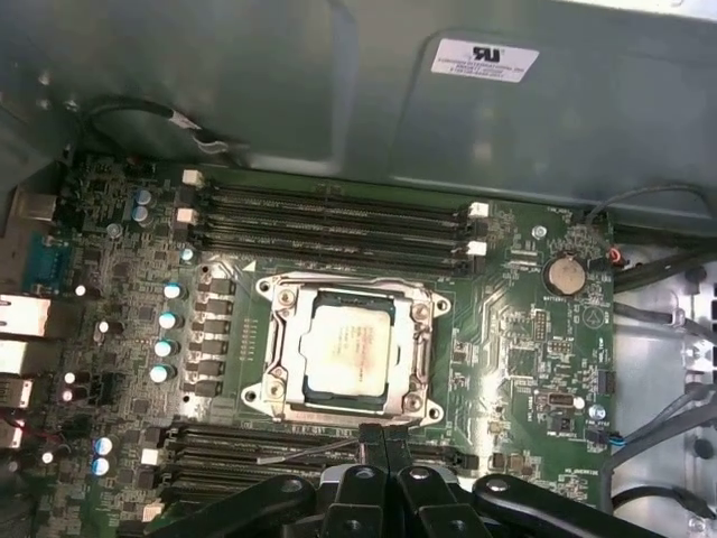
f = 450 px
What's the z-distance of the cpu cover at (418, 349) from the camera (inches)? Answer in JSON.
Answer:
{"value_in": 9.0}
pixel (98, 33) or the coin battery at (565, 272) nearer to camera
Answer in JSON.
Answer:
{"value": "pixel (98, 33)"}
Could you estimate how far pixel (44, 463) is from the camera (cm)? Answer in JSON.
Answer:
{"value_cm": 21.3}
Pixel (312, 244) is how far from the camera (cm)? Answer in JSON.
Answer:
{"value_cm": 23.7}
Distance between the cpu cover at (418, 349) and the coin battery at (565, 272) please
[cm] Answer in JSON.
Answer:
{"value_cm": 9.0}
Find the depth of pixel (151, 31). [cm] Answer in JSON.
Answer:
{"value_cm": 14.4}
